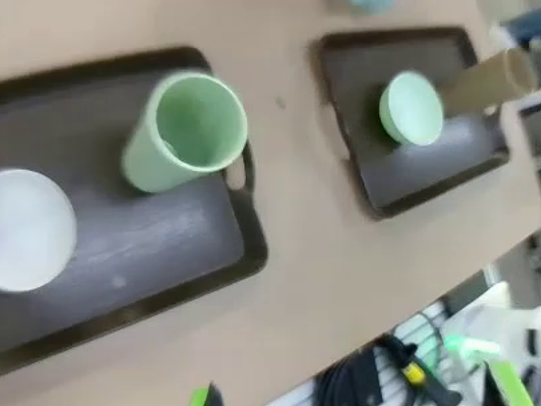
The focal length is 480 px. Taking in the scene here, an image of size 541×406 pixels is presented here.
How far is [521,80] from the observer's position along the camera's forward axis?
691 millimetres

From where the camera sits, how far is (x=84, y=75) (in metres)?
0.529

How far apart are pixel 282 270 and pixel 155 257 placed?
0.189 metres

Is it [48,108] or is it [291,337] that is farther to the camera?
[291,337]

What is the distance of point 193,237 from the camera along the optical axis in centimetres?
58.9

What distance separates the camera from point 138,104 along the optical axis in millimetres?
566

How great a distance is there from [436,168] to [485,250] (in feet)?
0.848

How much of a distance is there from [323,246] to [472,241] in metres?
0.393

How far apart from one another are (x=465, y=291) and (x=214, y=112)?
28.78 inches

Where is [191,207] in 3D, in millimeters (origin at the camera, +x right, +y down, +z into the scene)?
(-97, 6, 593)

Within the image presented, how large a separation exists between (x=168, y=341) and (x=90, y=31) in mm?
385

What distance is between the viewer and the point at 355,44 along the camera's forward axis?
78.5 cm

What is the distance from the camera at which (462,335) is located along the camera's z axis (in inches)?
35.62

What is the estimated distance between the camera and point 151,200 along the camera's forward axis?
0.565 m

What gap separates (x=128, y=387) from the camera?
1.696 ft

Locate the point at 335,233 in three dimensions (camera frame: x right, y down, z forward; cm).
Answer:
(9.9, 4.6, 72.9)

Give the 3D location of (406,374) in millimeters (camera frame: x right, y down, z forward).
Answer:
(254, 327, 856)

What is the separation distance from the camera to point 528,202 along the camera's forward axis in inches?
40.57

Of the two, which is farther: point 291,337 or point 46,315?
point 291,337

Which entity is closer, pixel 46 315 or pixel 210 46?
pixel 46 315

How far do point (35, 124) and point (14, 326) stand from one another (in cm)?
21.7
